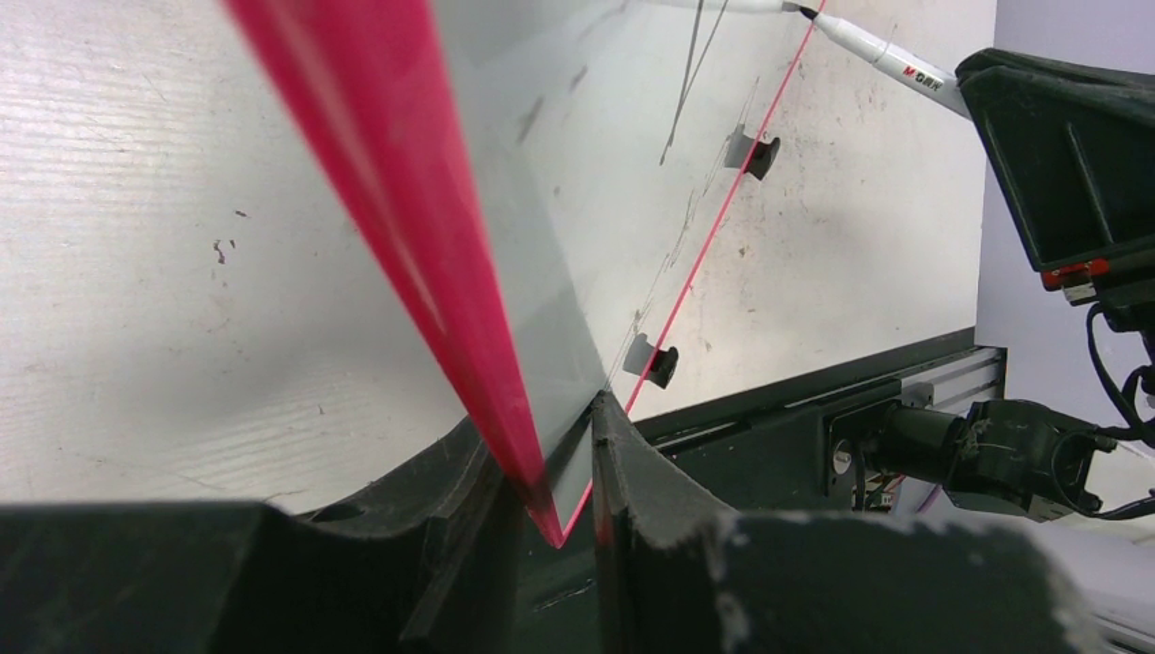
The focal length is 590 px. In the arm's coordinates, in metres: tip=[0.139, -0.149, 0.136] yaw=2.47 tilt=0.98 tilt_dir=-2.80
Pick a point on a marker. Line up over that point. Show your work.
Marker: pixel (920, 75)
Spot straight below the gripper: (374, 346)
Gap right in the picture ≈ 0.160 m
Gap up in the picture ≈ 0.108 m
Picture right, in the arm's axes = (cos(yaw), sin(yaw)) = (cos(2.47), sin(2.47)) = (-0.783, 0.622)
Picture up, in the arm's axes = (-sin(yaw), cos(yaw)) = (-0.622, -0.783)
Move = gap right × picture right + gap up × picture up = 0.160 × (-0.783, 0.622) + 0.108 × (-0.622, -0.783) = (-0.192, 0.015) m
New position = tip + move = (0.139, -0.149) + (-0.192, 0.015) = (-0.053, -0.134) m
Length of the move = √((-0.192)² + 0.015²) = 0.193 m
Lined up before moving (within 0.02 m)? 0.193 ≥ 0.02, so no
